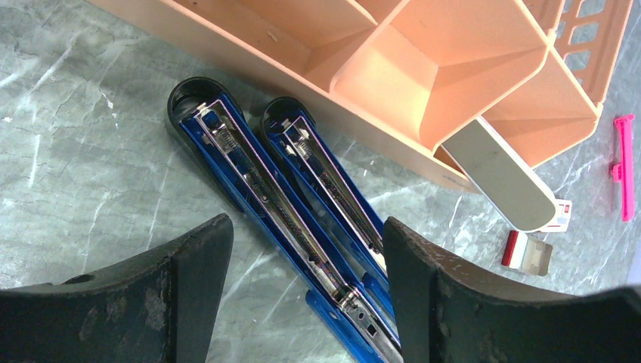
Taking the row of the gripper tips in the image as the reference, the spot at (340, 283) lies below it.
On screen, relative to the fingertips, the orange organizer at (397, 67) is higher.
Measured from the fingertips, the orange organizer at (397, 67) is 105 mm away.
